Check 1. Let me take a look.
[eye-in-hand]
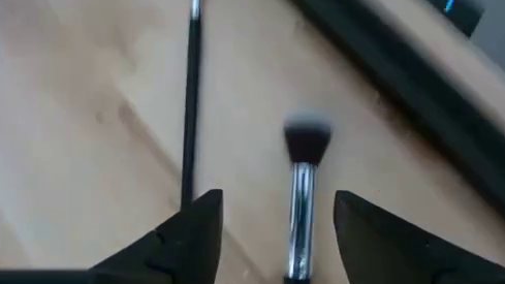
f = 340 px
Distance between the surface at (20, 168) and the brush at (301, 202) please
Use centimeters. 15.4
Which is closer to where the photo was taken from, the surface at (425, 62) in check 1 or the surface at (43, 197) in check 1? surface at (425, 62) in check 1
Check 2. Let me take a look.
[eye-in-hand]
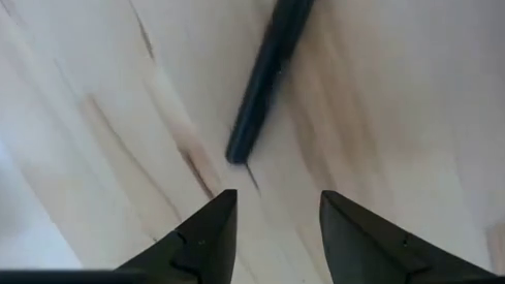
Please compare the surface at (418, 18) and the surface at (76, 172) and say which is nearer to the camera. surface at (418, 18)
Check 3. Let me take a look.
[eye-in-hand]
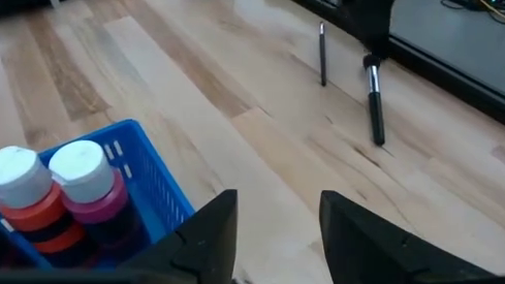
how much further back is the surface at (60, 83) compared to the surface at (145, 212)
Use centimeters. 11.3
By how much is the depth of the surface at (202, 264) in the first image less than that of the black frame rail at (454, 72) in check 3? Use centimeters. 29.5
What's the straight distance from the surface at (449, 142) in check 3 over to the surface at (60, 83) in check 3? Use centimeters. 41.5
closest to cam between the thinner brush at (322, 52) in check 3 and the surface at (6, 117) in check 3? surface at (6, 117) in check 3
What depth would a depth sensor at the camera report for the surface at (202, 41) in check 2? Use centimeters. 12.7
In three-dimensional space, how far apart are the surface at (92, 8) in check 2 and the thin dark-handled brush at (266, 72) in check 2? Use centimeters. 7.2
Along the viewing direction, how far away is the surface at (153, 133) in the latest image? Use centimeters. 32.6
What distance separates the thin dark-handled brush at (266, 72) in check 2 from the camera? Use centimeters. 12.1
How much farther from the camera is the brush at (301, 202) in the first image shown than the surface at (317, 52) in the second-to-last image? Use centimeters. 3.7
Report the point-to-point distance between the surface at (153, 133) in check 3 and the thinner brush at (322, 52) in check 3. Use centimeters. 23.3
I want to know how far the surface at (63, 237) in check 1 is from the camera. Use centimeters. 17.3
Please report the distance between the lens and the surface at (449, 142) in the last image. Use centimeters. 32.3
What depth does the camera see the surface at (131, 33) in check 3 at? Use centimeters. 45.6
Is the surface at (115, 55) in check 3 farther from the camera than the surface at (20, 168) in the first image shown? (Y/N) Y.
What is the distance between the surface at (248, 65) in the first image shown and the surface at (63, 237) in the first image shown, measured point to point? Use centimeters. 13.2
